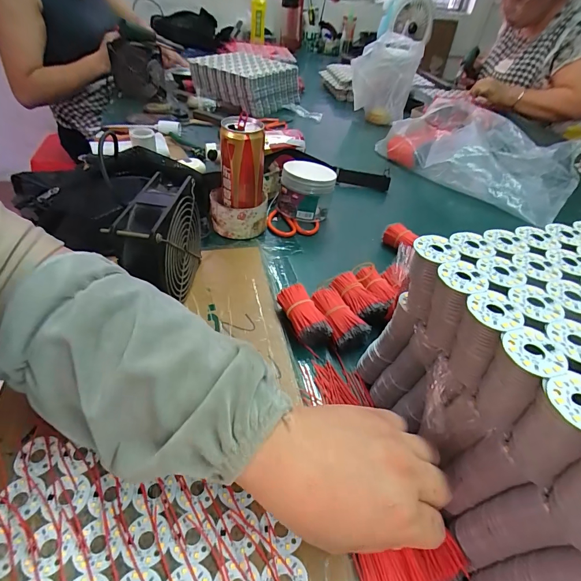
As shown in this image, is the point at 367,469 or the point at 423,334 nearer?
the point at 367,469

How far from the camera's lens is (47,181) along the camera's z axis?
1.510 ft

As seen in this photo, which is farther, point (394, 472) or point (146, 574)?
point (146, 574)

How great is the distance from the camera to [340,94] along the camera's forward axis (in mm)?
1102

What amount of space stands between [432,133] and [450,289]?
751 millimetres

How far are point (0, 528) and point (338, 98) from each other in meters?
1.211

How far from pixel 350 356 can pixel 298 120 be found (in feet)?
2.639

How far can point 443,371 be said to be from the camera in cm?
24.9

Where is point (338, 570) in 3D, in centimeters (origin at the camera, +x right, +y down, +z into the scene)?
(3.2, 18.8, 23.9)

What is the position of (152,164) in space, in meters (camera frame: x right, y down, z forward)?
(-0.194, -0.176, 0.497)

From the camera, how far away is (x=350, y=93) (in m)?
1.104

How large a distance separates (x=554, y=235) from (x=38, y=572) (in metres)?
0.434

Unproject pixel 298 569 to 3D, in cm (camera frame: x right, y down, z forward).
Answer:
(0.5, 18.6, 23.7)

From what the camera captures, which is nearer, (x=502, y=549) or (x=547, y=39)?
(x=502, y=549)

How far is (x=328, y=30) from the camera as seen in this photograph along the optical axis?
164.8 centimetres

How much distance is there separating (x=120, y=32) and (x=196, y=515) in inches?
44.79

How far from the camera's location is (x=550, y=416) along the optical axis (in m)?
0.175

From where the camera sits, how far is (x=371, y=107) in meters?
0.962

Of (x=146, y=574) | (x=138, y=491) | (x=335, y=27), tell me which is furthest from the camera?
(x=335, y=27)

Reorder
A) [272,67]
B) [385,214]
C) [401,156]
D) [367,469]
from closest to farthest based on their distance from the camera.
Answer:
1. [367,469]
2. [385,214]
3. [401,156]
4. [272,67]

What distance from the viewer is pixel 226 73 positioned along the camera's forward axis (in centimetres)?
89.2

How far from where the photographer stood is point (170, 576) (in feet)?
0.751

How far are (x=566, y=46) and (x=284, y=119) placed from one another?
3.000 ft
